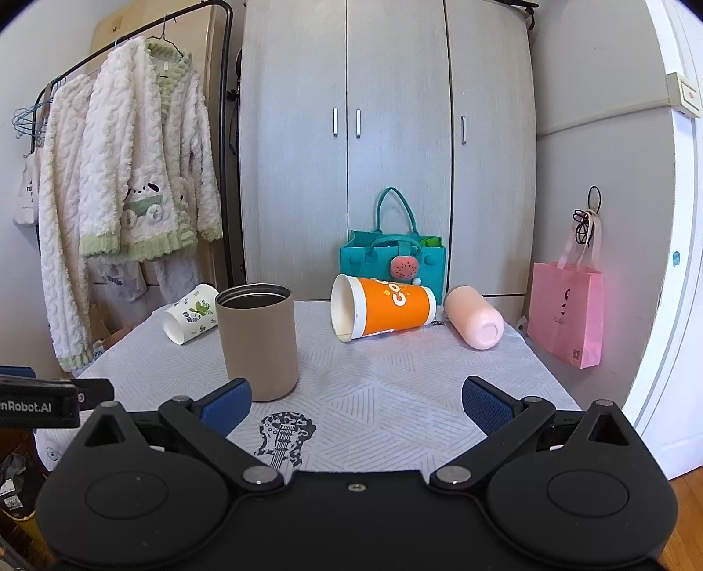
(1) What's the depth of the spot at (114,236) in this frame?
Solution: The camera is 22.6 inches from the spot at (114,236).
(2) Work out whether the grey patterned cloth near (396,387) or the teal bag near (393,258) is the more distant one.
Solution: That's the teal bag.
(3) Checking: how far is the tan cylindrical cup near (258,341) from my camera right now?
Solution: Estimated at 10.8 inches.
